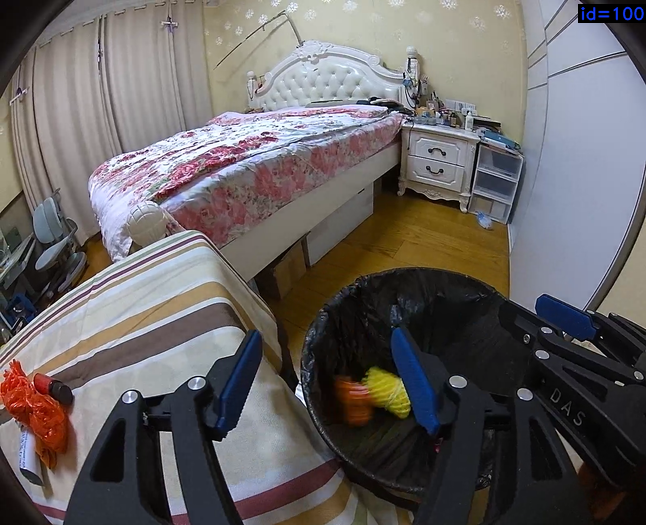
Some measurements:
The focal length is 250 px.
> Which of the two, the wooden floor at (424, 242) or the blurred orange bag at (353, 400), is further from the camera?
The wooden floor lies farther out.
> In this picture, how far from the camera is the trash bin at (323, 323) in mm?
Roughly 252 millimeters from the viewpoint.
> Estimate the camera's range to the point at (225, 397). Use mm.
That's 70 millimeters.
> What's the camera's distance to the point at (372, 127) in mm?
1140 millimeters or so.
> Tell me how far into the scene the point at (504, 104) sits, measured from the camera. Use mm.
1163 millimeters, roughly.
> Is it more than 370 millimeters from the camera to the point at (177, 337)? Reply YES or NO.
NO
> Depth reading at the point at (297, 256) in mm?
I'd say 1053 millimeters.
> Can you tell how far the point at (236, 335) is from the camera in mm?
Estimated at 175 millimeters.
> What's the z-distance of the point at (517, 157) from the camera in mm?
Roughly 1103 millimeters.
